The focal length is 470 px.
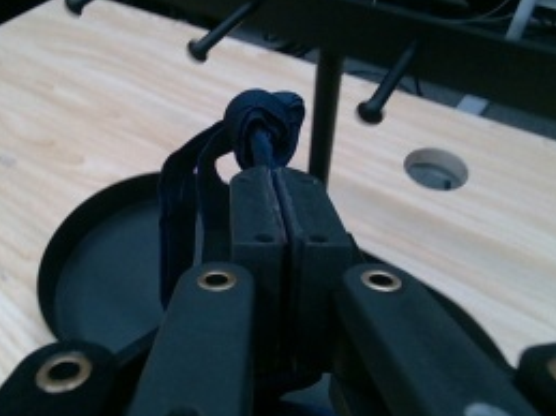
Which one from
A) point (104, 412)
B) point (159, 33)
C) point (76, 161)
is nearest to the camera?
point (104, 412)

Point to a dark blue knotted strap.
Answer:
[265,125]

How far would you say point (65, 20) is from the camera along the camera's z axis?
561 mm

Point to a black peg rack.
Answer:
[378, 24]

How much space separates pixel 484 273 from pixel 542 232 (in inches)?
2.37

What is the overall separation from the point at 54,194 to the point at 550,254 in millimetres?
370

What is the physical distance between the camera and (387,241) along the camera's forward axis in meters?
0.340

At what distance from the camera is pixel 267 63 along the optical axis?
0.491 metres

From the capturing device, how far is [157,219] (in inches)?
13.58

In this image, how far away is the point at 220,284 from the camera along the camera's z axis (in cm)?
7.6

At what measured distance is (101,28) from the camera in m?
0.546

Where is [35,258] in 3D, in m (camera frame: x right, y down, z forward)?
(-0.177, 0.037, 0.324)

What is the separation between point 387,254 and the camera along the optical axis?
0.332 m

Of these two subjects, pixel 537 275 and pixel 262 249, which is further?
pixel 537 275

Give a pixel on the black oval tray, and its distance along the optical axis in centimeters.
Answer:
(101, 256), 32.3 centimeters

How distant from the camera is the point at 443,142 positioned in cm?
40.8

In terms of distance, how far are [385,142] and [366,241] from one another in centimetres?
11.0

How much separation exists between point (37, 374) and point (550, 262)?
13.58 inches

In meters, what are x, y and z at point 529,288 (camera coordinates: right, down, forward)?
(0.160, 0.051, 0.316)
